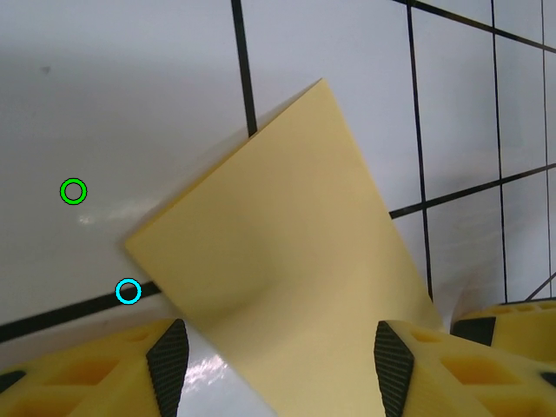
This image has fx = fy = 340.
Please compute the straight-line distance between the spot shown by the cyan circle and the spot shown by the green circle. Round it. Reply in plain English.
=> I'd say 0.03m.
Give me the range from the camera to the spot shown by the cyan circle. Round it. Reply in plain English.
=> About 0.09m from the camera.
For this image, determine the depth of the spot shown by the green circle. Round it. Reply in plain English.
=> About 0.08m.
